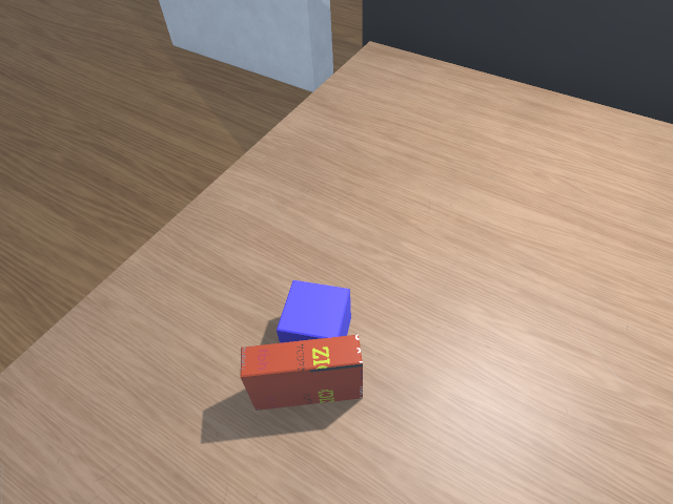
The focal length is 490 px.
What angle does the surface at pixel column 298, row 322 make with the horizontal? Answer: 0°
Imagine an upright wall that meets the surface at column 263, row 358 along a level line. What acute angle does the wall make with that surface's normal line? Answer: 0°
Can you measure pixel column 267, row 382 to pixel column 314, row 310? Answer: 2.3 inches
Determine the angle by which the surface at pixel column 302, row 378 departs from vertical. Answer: 0°
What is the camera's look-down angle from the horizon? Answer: 51°
